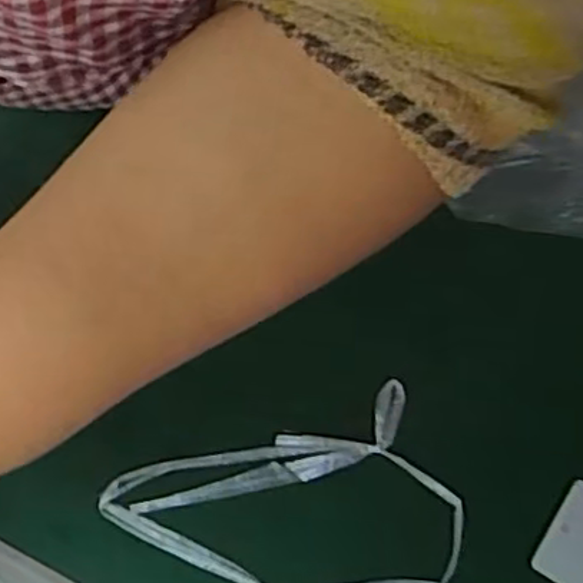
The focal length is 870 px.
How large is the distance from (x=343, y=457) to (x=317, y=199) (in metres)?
0.210

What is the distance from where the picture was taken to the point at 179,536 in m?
0.409

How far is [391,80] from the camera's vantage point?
26.1 cm

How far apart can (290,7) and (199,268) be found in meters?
0.089

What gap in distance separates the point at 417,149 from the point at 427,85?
18 mm

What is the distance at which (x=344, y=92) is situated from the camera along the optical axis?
259 millimetres

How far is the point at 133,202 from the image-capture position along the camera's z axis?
23.8cm

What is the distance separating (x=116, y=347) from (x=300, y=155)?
0.076 meters

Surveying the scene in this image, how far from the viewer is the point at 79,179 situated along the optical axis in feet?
0.828

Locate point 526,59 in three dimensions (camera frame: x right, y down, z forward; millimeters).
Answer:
(63, -64, 258)

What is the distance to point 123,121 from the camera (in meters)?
0.269

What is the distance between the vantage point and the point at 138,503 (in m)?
0.413

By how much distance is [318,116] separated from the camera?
255 millimetres

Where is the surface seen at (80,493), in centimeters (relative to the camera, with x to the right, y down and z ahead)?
(-10.2, 9.8, 41.1)

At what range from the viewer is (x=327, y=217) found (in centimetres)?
25.9

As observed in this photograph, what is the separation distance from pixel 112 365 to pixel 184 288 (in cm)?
2.9

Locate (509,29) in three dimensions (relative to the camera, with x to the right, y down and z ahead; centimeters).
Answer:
(5.7, -7.0, 24.9)
